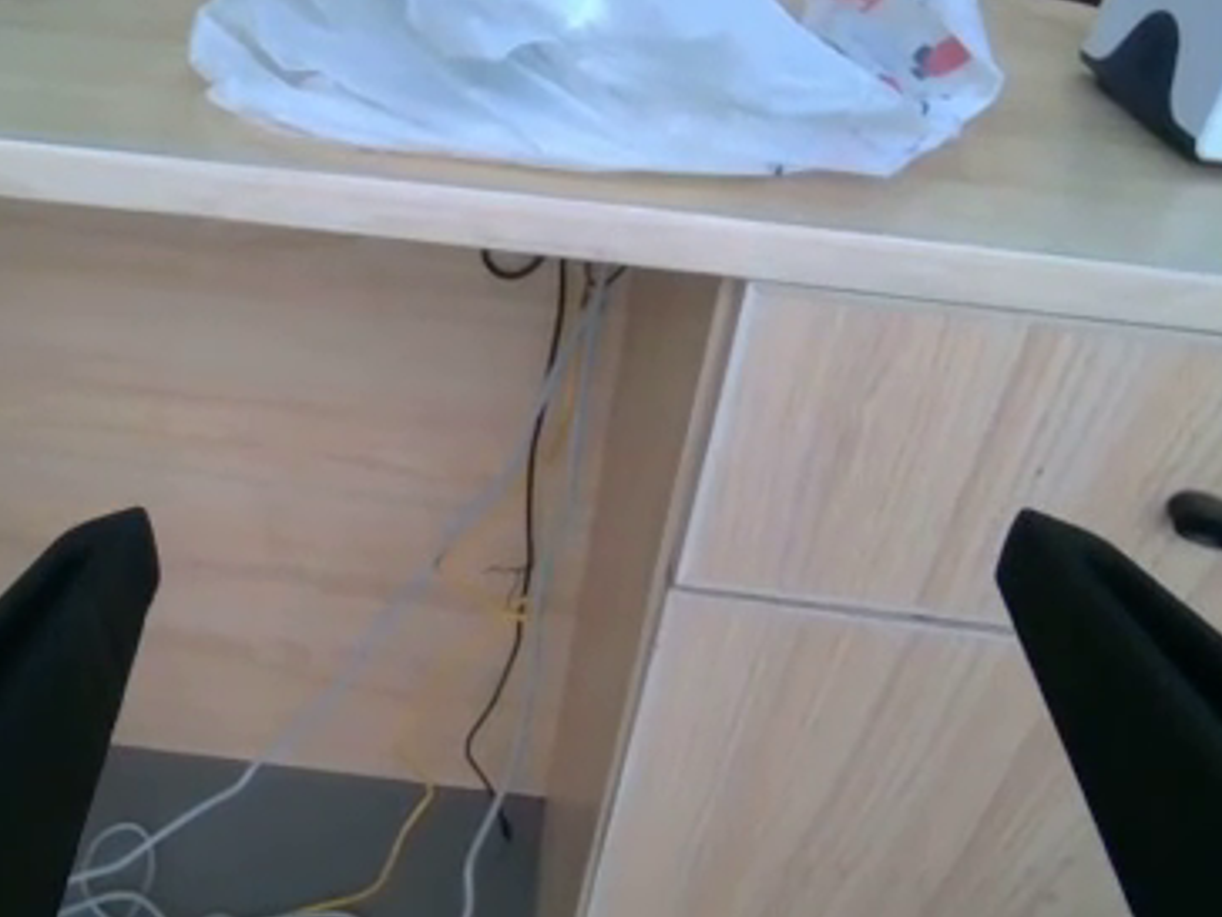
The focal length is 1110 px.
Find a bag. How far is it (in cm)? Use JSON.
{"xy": [763, 68], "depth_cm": 27.4}
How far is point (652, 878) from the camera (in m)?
0.526
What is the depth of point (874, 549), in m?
0.384
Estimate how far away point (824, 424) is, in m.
0.359
